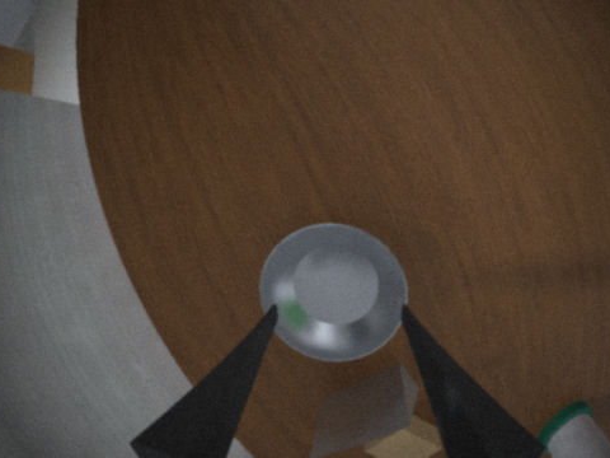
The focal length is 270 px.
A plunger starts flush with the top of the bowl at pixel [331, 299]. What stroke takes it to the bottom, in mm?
26 mm

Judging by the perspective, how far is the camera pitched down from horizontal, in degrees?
75°

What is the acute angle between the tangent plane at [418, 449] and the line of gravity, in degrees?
90°

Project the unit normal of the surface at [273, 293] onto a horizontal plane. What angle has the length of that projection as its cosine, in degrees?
35°

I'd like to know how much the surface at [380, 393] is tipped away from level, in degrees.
90°

